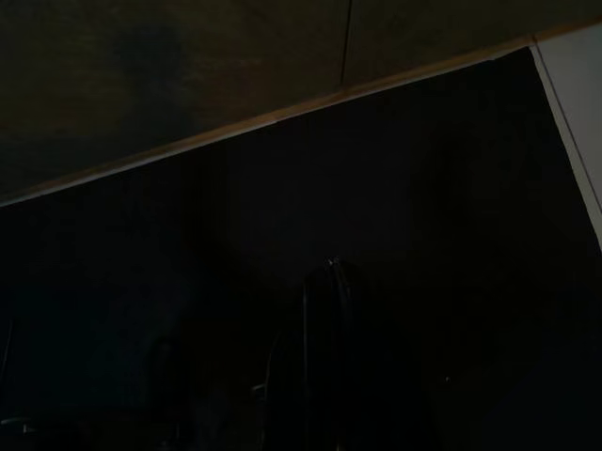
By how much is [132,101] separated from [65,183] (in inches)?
12.76

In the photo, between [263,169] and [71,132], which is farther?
[263,169]

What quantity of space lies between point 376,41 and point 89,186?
57.0 cm

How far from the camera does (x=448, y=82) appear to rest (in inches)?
26.37

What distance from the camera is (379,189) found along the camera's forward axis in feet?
2.177

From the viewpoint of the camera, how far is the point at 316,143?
679 millimetres

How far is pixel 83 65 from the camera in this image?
0.377m

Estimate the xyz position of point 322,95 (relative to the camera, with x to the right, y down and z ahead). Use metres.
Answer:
(0.037, -0.198, 0.607)

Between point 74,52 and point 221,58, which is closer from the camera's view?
point 74,52

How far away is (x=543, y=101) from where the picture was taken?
2.176 ft

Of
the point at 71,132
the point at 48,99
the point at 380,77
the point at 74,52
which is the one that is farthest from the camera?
the point at 380,77

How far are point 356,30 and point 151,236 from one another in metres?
0.493

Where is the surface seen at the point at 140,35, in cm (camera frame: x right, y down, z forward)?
(-14.9, -17.4, 35.9)

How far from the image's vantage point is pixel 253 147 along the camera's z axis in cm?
69.1

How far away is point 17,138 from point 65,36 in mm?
210

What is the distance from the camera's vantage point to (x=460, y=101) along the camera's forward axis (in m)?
0.667

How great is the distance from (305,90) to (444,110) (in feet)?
0.855

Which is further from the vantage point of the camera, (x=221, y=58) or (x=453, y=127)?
(x=453, y=127)

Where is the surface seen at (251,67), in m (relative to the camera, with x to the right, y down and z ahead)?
(-0.057, -0.186, 0.464)

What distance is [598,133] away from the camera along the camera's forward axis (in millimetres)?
640

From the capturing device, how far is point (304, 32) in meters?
0.424

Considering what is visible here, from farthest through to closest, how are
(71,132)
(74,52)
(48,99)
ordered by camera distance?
(71,132), (48,99), (74,52)

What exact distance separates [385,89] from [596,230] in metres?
0.427
